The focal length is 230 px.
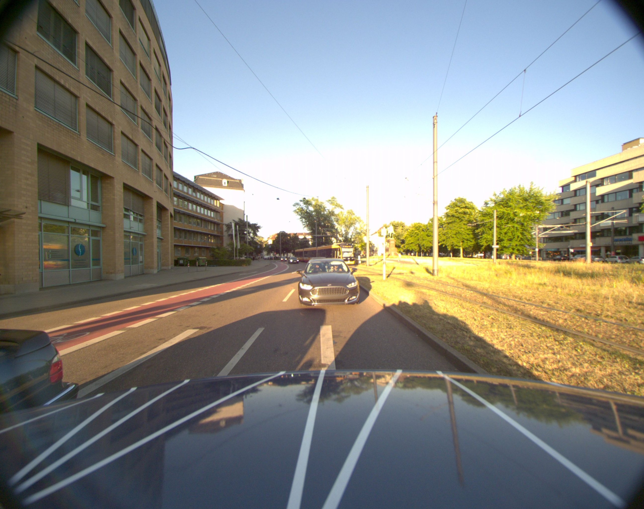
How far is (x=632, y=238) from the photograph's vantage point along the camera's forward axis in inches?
1721

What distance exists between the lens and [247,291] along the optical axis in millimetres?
11397

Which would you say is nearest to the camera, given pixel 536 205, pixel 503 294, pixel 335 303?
pixel 335 303

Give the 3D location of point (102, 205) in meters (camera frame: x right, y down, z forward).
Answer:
(-14.34, -3.35, 14.68)

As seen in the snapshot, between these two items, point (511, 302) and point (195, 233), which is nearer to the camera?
point (511, 302)

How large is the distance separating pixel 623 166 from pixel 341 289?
7916 centimetres

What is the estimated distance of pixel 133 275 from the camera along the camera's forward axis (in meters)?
18.2

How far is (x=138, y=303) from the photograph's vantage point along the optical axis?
894 centimetres

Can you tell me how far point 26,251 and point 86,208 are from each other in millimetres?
6319

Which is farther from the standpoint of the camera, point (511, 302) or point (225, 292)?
point (225, 292)

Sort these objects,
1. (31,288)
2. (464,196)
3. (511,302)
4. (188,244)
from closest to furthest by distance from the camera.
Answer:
(511,302), (31,288), (188,244), (464,196)

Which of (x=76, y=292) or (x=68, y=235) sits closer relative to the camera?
(x=76, y=292)

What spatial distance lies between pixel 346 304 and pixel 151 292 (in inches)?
446

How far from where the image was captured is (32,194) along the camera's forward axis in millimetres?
10065

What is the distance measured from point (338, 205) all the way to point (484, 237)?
130 ft

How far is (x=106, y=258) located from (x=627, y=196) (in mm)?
86730

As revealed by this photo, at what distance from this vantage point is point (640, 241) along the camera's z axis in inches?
1679

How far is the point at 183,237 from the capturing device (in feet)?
142

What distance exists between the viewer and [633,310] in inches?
257

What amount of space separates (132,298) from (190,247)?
1571 inches

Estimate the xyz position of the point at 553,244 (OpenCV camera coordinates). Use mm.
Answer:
(75582, -4174, 74350)

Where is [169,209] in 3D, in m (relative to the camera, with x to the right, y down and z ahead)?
(-17.49, -5.42, 25.69)

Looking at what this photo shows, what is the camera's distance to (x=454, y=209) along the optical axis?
191 ft
